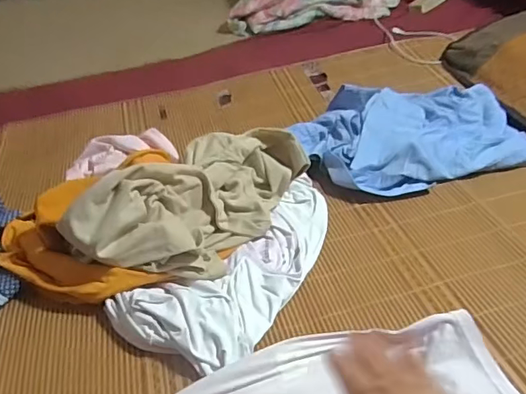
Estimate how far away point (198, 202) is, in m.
0.686
